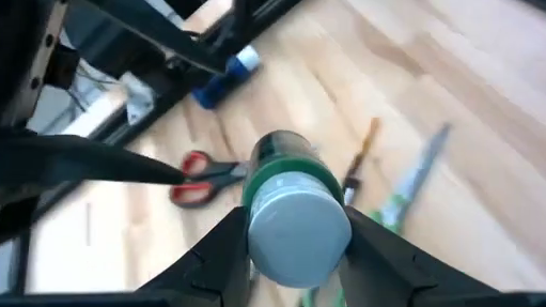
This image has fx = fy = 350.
As for the point at 317,272 and the point at 201,218, the farther away is the point at 201,218.
Of the green paint bottle at 287,172 and the point at 21,184, the one sitting further away is the point at 21,184.
The straight-line distance between the green paint bottle at 287,172 and the point at 512,271 is 8.3 inches.
For the point at 251,186 versus the point at 353,258, closer to the camera is the point at 353,258.
The estimated depth of the point at 476,148 from the camera is 11.0 inches.
From where the picture was taken, the point at 512,271 is about 9.2 inches away.
